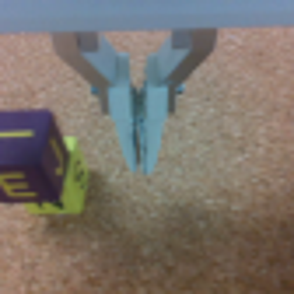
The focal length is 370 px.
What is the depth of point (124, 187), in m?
0.243
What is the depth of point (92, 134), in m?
0.272
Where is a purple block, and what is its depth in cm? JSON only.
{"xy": [33, 155], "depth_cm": 17.6}
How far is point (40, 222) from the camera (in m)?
0.231
